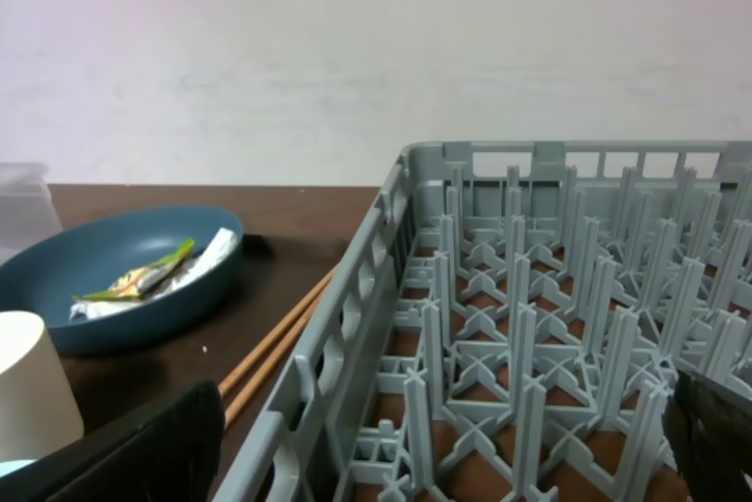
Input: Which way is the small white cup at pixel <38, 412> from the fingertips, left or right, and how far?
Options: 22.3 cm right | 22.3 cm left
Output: 22.3 cm left
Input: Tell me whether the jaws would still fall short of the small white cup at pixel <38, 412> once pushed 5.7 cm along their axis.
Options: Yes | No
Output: Yes
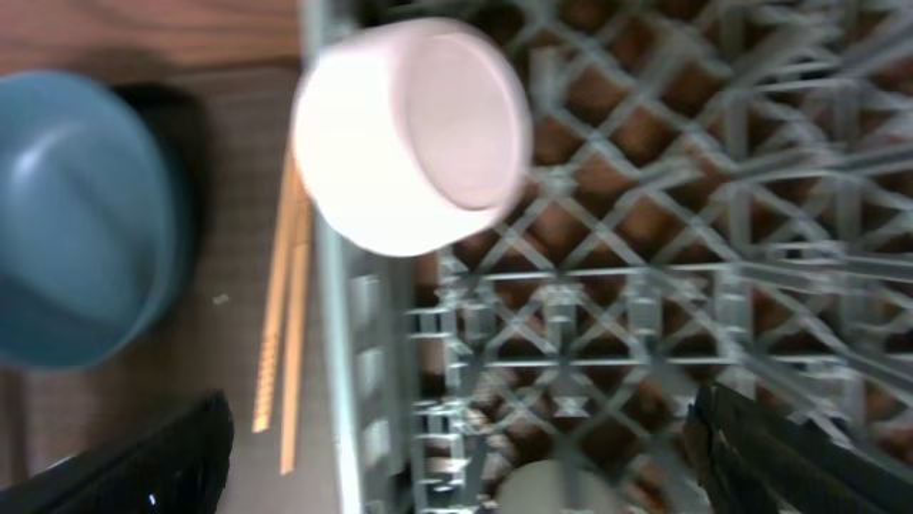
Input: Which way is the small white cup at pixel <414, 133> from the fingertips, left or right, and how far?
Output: 1.7 cm left
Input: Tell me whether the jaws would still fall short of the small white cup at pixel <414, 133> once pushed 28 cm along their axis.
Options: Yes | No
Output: No
